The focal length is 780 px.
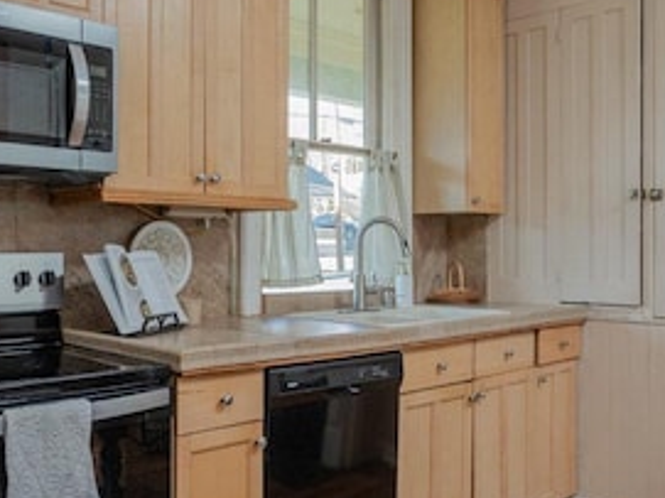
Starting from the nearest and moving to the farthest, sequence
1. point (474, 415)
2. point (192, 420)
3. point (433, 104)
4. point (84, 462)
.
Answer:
point (84, 462), point (192, 420), point (474, 415), point (433, 104)

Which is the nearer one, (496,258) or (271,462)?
(271,462)

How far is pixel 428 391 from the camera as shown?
2823 mm

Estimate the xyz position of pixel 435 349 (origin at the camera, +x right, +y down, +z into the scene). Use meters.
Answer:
(0.35, 0.36, 2.85)

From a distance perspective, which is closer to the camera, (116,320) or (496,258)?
(116,320)

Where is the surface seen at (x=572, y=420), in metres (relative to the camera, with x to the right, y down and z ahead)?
(1.05, 0.76, 3.65)

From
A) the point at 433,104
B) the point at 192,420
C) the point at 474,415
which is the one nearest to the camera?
the point at 192,420

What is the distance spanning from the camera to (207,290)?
290 centimetres

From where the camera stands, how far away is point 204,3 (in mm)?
2487

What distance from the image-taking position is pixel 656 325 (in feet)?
11.4

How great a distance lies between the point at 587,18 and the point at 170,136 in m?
2.19

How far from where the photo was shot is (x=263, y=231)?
3143 millimetres

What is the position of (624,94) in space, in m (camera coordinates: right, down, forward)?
(1.23, -0.67, 3.56)

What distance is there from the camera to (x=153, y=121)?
233cm

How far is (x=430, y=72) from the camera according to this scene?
382 cm

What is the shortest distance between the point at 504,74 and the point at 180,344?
2.48m

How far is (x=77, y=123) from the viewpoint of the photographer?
79.5 inches

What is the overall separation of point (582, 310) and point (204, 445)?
2114 millimetres

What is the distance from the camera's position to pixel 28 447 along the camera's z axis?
5.34ft

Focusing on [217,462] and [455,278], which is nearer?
[217,462]

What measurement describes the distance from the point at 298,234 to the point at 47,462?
5.86 ft

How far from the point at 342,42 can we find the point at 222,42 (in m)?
1.19

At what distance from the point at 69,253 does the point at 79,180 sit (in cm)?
36
